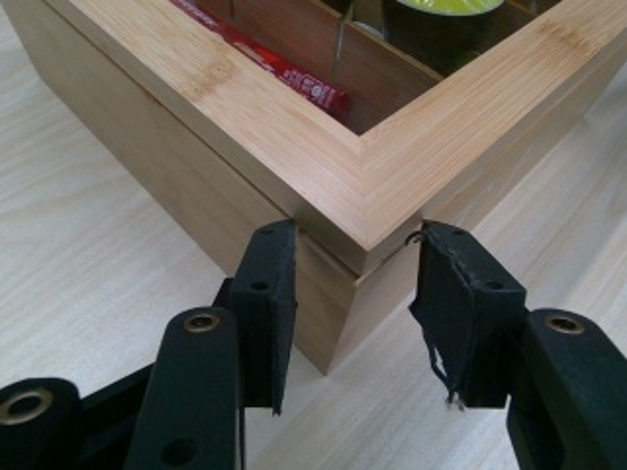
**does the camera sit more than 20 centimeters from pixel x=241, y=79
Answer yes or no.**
No

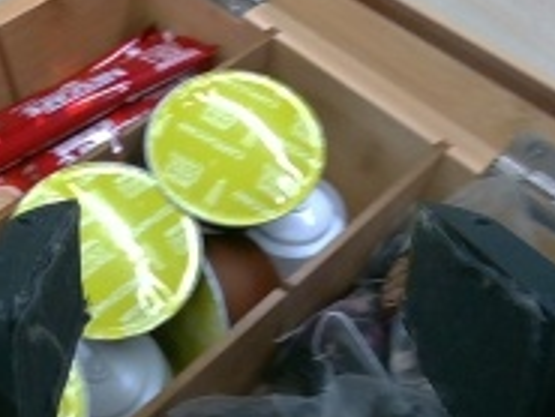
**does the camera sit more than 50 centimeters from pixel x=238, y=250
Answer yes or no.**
No

